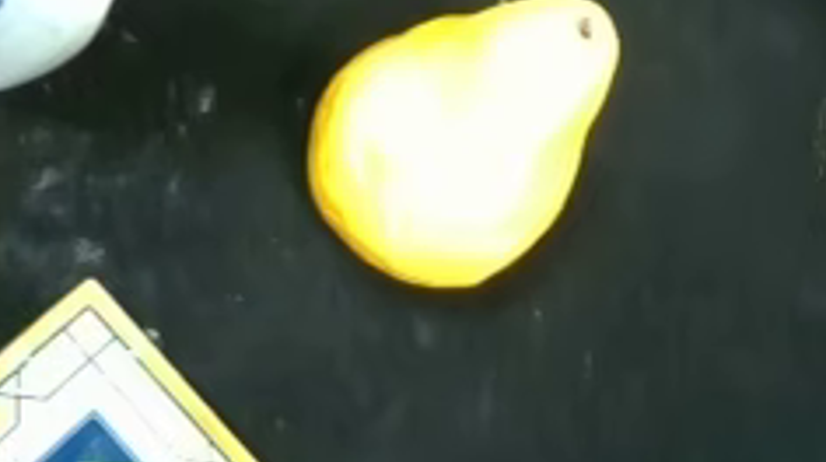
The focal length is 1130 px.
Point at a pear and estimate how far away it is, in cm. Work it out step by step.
Position in the image: (456, 113)
Edges: (396, 277), (496, 9)
Size in the image = √((496 − 396)² + (277 − 9)²) = 286 px
Actual size ≈ 7.3 cm
Distance from the camera = focal length × actual size / size in the image = 1130 × 7.3 / 286 = 28.8 cm
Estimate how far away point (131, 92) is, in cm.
30.4
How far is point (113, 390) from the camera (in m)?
0.26
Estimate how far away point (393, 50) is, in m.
0.28
